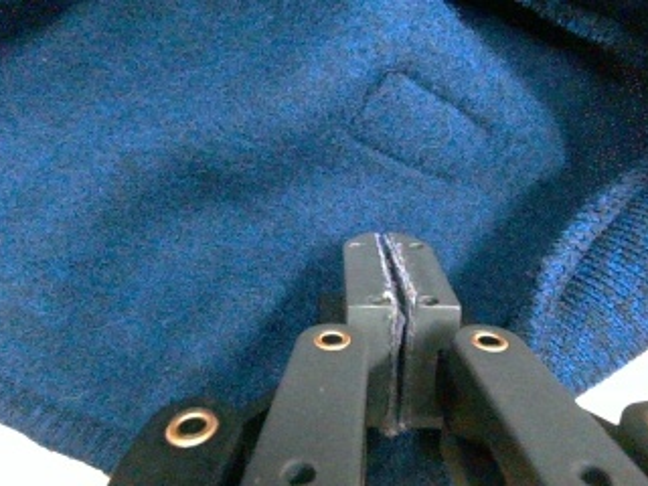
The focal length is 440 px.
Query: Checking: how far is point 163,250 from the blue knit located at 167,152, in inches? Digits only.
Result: 1.0
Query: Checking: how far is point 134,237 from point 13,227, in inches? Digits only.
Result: 1.1
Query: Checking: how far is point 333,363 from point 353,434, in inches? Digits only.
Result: 0.6
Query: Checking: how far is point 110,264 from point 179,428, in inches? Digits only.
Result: 2.6
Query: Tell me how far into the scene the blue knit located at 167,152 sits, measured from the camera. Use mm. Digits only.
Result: 117
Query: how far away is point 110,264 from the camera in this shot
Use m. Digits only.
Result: 0.112
